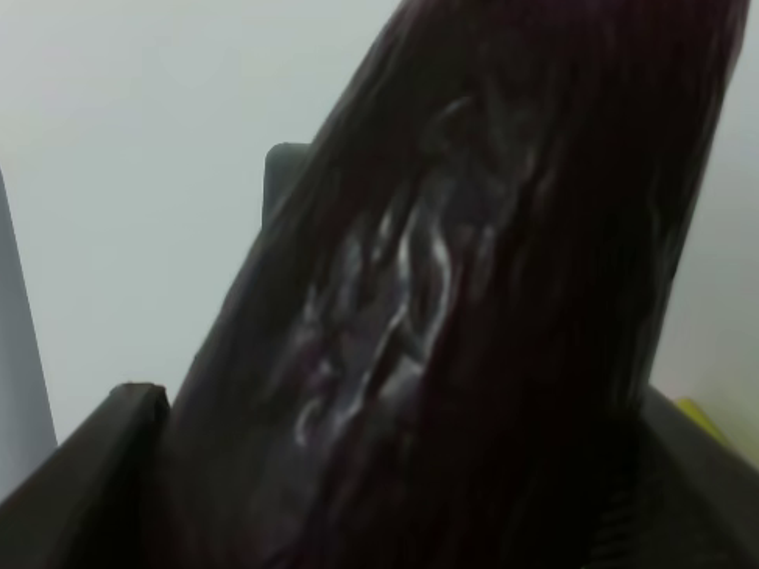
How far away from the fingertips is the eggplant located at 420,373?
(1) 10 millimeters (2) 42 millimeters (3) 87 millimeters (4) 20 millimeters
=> (2) 42 millimeters
